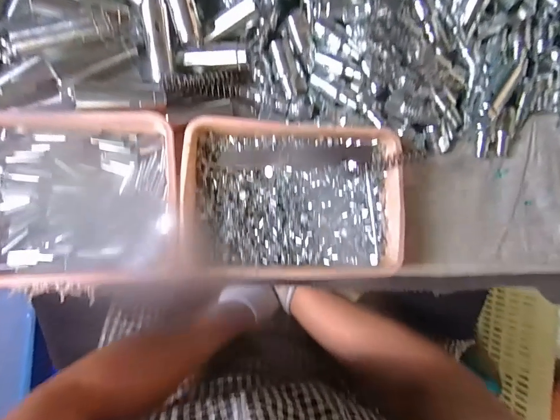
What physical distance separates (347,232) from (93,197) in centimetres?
23.9

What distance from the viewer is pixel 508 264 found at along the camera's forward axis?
1.159 ft

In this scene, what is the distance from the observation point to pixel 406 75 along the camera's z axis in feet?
1.002

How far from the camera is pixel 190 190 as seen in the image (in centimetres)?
28.0

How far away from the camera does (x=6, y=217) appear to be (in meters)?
0.273

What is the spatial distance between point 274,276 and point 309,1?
0.275 m

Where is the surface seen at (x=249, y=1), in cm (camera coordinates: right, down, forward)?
(-2.7, -18.5, 28.0)

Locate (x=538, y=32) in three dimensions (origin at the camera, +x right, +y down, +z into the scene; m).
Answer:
(0.284, -0.195, 0.347)

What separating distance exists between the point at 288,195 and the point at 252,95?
0.353 feet

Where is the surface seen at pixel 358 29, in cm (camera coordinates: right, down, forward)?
(7.5, -17.1, 29.9)

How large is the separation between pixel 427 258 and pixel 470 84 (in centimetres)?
19.1

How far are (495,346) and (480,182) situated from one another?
2.242 ft

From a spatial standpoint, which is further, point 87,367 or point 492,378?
point 492,378

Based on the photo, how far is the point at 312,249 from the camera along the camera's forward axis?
30.4 centimetres

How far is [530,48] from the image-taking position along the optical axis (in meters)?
0.343

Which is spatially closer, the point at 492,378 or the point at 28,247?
the point at 28,247

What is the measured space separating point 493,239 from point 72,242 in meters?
0.431

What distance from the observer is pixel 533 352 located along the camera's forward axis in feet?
2.330

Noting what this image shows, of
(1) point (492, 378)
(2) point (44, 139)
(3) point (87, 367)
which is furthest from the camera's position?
(1) point (492, 378)

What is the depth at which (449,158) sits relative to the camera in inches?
13.79

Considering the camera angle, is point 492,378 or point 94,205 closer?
point 94,205

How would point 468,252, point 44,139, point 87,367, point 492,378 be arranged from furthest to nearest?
point 492,378
point 468,252
point 87,367
point 44,139

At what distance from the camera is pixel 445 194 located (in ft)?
1.148
